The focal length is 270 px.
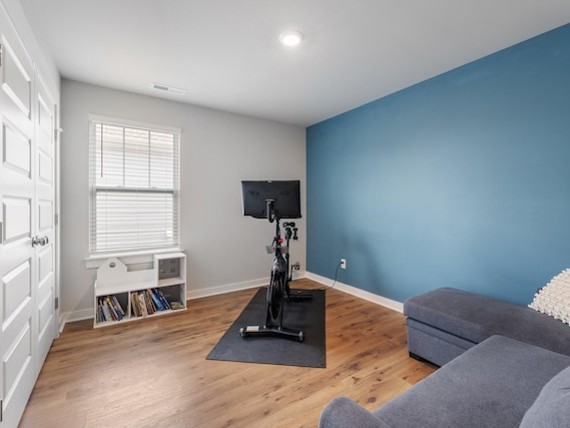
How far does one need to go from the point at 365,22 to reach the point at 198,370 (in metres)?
2.84

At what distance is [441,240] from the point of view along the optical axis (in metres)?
2.74

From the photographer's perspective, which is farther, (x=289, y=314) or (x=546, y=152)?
(x=289, y=314)

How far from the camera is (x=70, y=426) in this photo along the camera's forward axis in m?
1.52

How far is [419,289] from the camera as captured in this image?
115 inches

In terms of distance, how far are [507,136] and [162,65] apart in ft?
10.3

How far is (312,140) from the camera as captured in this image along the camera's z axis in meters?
4.44

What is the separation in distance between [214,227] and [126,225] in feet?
3.41

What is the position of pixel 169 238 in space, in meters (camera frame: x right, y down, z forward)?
(-1.45, 0.30, 3.45)

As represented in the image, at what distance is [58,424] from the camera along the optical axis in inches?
60.5

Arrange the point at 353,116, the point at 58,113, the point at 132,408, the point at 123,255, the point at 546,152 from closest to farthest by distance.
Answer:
the point at 132,408, the point at 546,152, the point at 58,113, the point at 123,255, the point at 353,116

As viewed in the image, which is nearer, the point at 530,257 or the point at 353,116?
the point at 530,257

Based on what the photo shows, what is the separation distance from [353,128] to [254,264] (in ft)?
7.90

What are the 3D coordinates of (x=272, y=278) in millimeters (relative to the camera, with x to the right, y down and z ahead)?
(-112, 612, 2579)

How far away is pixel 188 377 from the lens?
1.95 meters

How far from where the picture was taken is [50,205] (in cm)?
229

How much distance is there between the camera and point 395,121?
316 centimetres

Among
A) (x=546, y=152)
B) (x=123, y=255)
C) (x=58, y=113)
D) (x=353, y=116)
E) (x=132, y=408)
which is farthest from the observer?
(x=353, y=116)

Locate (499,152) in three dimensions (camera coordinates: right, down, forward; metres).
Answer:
(1.86, -0.53, 2.30)

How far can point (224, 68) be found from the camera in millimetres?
2610

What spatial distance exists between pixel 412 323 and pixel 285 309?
4.93ft

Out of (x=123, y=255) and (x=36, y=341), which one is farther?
(x=123, y=255)

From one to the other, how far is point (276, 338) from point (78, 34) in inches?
117
